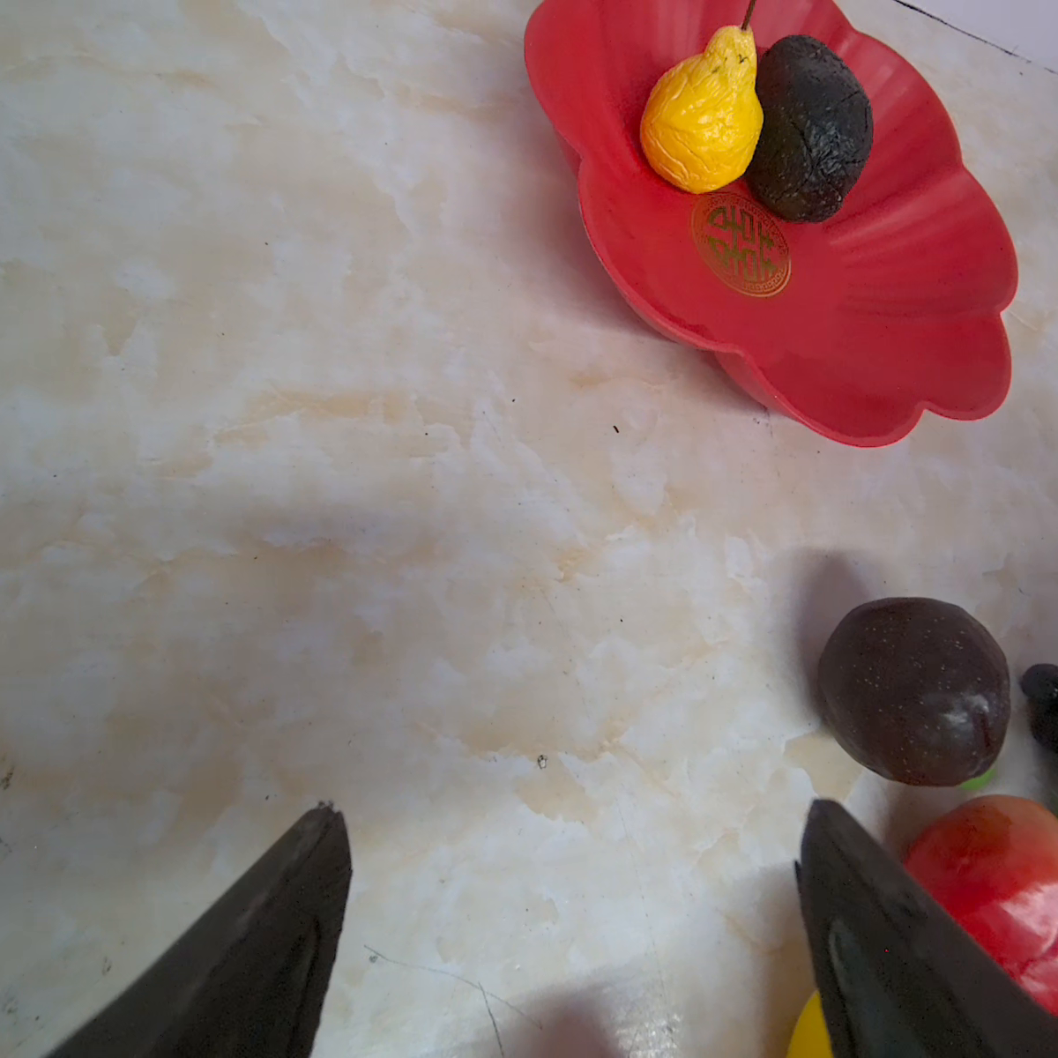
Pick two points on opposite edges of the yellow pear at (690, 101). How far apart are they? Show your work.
True size ≈ 4.8 cm
Opposite edges: (646, 106), (756, 95)
Size in the image = √((756 - 646)² + (106 - 95)²) = 111 px
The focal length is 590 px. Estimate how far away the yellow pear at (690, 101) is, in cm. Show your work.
Distance = focal length × true size / size in the image = 590 × 4.8 / 111 = 25.5 cm
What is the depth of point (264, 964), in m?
0.072
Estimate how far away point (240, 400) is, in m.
0.191
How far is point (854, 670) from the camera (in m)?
0.207
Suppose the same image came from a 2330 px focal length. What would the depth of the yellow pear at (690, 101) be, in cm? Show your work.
Distance = focal length × true size / size in the image = 2330 × 4.8 / 111 = 100.8 cm
